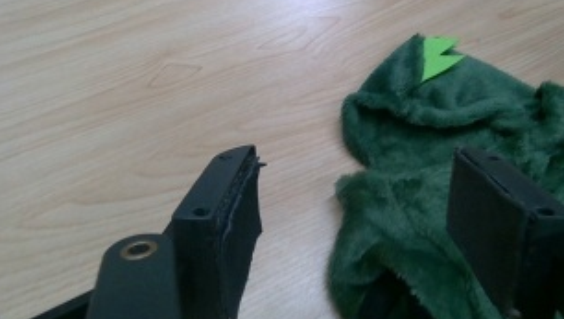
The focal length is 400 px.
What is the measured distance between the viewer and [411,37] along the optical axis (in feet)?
0.77

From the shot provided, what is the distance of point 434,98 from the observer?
20.7 cm

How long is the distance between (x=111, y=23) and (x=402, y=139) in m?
0.19

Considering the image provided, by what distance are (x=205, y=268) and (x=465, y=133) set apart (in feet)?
0.59

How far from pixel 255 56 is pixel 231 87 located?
0.095 ft

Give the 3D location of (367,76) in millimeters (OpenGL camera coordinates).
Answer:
(52, 50, -239)

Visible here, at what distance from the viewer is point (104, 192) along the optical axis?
0.641ft

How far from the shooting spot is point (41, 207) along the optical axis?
191 millimetres

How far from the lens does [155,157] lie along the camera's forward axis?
0.21m

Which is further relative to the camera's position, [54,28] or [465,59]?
[54,28]

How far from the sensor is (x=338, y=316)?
0.548 ft

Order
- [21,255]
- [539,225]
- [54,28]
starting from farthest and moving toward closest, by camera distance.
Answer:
[54,28] > [21,255] > [539,225]

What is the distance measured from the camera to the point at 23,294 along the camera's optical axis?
171 millimetres

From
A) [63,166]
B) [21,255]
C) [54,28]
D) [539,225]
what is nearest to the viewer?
[539,225]

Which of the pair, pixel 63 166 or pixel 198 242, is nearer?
pixel 198 242

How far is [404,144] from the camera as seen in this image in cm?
20.6

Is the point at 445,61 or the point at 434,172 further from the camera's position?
the point at 445,61

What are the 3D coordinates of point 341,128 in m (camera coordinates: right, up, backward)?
(0.033, 0.017, -0.214)

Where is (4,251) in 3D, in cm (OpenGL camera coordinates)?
(-11.8, -3.9, -18.0)

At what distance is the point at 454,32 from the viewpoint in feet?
0.86

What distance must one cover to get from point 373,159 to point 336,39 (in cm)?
9.7

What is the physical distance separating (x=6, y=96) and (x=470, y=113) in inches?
9.69

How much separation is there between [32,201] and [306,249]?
0.13 metres
